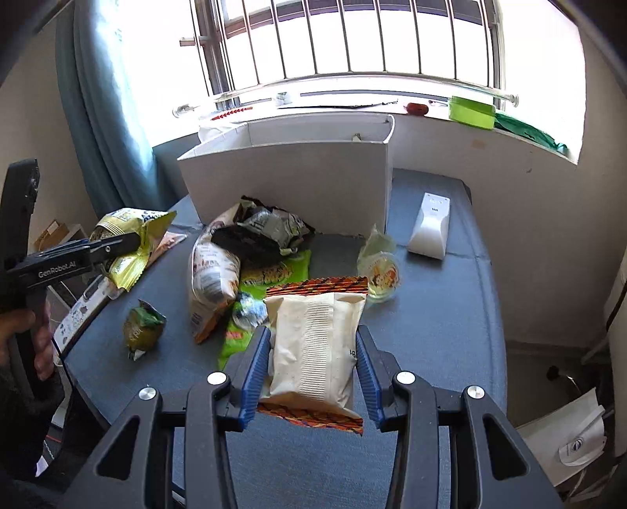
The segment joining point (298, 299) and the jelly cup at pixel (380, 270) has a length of 111 mm.
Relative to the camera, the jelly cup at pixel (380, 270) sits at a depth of 209 mm.
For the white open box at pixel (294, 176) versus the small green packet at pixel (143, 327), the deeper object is the white open box.
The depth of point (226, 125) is 470 mm.
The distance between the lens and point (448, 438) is 122 mm.
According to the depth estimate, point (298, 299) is 124 mm from the camera.
